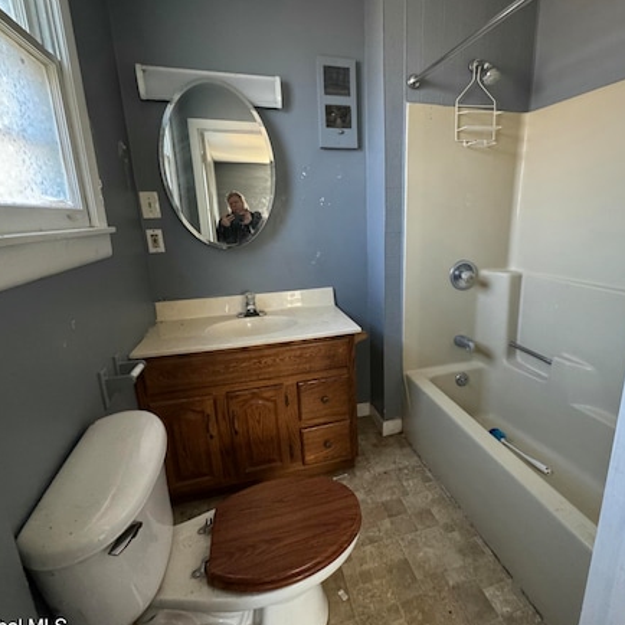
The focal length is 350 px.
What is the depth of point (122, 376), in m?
1.108
